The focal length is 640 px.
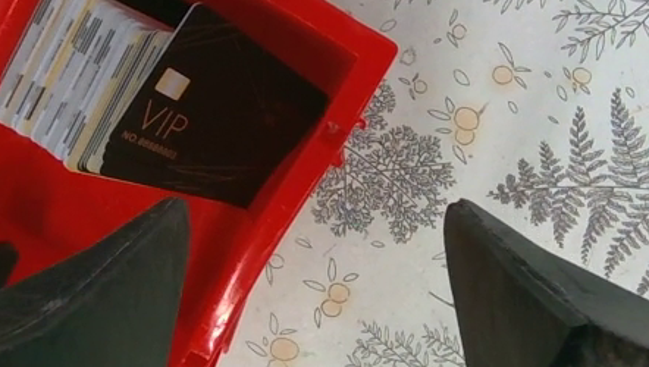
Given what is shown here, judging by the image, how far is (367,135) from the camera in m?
0.28

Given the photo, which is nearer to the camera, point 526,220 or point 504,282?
point 504,282

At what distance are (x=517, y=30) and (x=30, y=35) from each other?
0.19 m

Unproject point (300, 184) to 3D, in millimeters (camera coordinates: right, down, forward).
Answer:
(-8, 0, 201)

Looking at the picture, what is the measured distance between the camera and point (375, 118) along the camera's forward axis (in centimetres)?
27.5

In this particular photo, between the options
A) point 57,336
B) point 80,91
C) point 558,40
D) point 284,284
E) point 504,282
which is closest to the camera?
point 57,336

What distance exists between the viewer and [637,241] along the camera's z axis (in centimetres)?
28.3

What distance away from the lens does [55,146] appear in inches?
8.27

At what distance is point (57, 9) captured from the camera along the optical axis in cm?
20.2

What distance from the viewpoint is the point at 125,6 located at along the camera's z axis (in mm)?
211

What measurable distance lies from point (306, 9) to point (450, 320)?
6.48 inches

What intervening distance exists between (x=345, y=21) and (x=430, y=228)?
12.2 cm

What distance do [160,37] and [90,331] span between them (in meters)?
0.13

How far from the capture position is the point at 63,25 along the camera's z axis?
0.664 feet

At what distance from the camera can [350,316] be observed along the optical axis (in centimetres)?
29.2

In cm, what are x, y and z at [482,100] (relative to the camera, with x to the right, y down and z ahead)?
(6.8, -3.6, 27.3)

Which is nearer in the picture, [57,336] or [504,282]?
[57,336]

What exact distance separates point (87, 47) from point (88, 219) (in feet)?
0.34

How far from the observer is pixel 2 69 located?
0.675ft

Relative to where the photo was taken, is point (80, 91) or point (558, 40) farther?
point (558, 40)

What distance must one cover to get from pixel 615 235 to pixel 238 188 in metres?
0.17

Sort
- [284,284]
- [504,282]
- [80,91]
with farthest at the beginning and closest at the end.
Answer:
1. [284,284]
2. [80,91]
3. [504,282]

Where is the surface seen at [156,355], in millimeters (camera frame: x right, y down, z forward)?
(-33, 33, 125)
